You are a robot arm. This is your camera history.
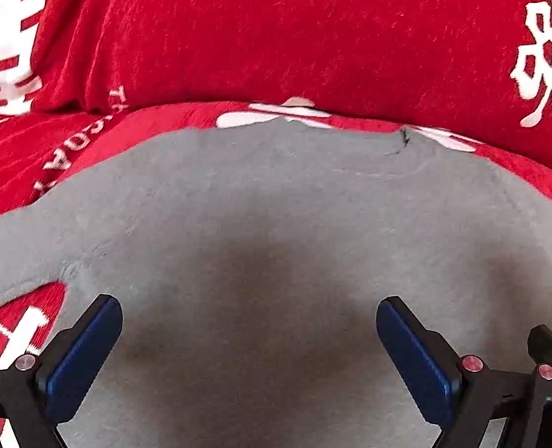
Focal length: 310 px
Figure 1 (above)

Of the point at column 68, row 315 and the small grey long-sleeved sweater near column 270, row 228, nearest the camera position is the point at column 68, row 315.
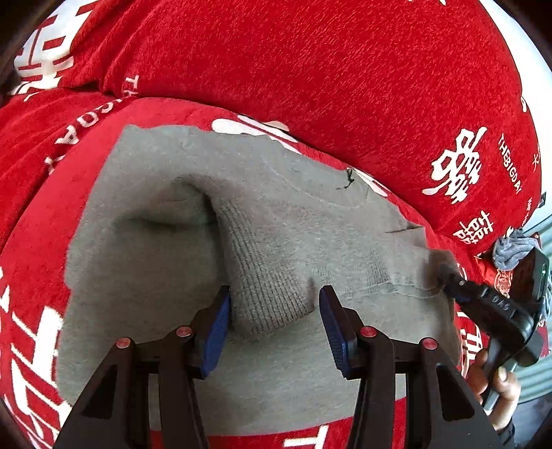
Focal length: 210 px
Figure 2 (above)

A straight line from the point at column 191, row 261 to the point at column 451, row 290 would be 27.4 centimeters long.
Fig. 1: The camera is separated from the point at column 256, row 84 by 32.4 centimeters.
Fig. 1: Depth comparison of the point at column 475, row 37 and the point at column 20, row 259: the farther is the point at column 475, row 37.
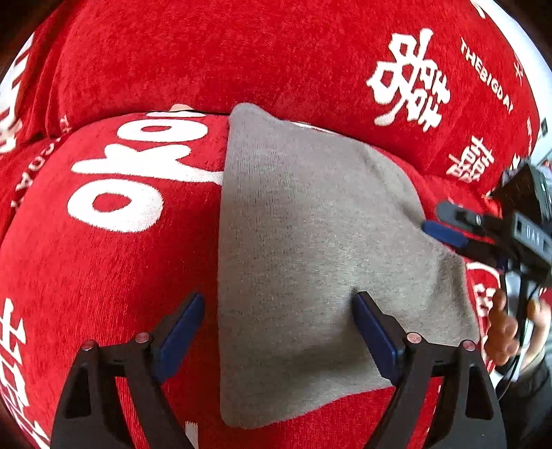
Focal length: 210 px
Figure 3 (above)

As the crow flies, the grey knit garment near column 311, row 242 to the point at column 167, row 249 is 10.4 centimeters.
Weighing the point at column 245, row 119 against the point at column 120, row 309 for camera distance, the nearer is the point at column 120, row 309.
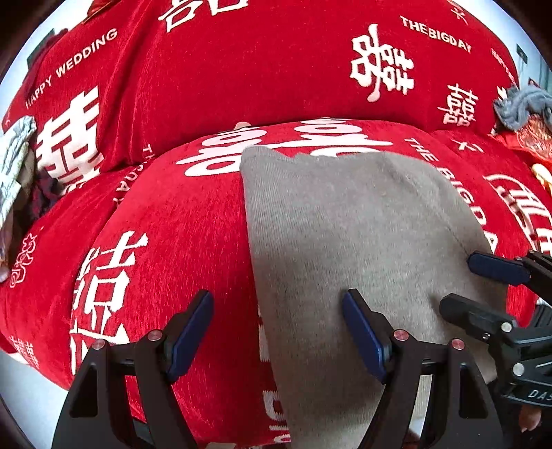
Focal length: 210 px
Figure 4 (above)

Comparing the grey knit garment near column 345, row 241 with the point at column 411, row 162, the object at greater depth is the point at column 411, row 162.
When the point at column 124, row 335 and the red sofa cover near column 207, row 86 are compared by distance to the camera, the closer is the point at column 124, row 335.
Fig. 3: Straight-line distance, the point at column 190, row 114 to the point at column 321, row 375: 34.0 centimeters.
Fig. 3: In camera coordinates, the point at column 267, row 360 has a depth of 9.5 centimeters.
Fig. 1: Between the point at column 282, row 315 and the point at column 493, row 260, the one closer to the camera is the point at column 282, row 315.
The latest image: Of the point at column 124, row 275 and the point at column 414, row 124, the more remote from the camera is the point at column 414, row 124.
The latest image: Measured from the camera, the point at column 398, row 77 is 34.0 centimeters away.
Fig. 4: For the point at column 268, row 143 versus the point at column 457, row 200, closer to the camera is the point at column 457, row 200.
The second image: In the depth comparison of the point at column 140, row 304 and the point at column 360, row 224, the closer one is the point at column 140, row 304.
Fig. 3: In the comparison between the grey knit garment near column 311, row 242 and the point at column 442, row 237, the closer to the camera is the grey knit garment near column 311, row 242.
